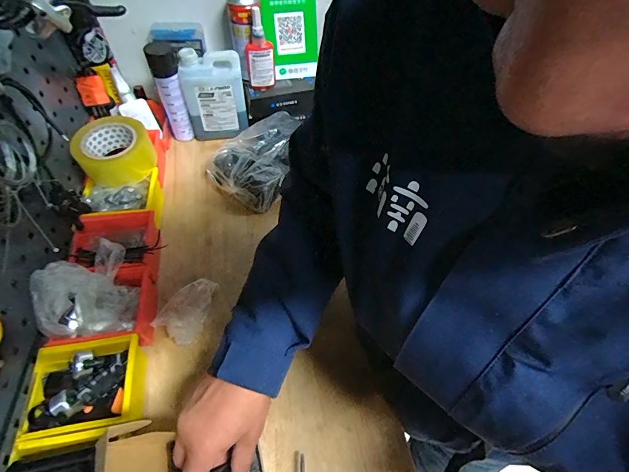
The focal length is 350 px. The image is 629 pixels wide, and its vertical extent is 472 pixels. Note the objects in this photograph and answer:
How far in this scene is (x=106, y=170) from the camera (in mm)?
568

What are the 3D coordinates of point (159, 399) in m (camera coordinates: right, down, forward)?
(-0.211, 0.223, 0.470)

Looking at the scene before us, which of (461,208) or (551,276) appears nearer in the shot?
(551,276)

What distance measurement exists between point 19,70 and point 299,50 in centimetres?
48.6

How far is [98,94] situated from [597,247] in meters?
0.789

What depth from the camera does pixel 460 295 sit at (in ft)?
0.720

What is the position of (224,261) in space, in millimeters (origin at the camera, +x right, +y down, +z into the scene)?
(-158, 45, 603)

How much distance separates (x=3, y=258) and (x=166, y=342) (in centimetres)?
22.7

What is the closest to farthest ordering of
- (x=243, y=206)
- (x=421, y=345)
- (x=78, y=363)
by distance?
(x=421, y=345) < (x=78, y=363) < (x=243, y=206)

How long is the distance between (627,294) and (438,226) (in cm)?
9.7

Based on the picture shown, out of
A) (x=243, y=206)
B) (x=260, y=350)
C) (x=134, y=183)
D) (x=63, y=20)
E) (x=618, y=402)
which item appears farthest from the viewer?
(x=243, y=206)

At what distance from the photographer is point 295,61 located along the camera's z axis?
74.3cm

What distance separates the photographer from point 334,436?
17.96 inches

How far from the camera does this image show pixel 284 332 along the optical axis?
0.367 meters

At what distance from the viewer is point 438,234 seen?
224 mm

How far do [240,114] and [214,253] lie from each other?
32.0 cm

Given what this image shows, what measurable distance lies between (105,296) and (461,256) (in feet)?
1.450

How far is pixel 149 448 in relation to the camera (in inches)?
15.09

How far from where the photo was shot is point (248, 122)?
0.763 meters

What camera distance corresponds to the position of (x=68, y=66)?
24.13 inches

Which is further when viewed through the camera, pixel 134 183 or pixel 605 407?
pixel 134 183

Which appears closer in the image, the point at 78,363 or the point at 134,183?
the point at 78,363

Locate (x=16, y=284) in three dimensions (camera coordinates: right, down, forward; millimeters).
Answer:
(-382, 62, 444)
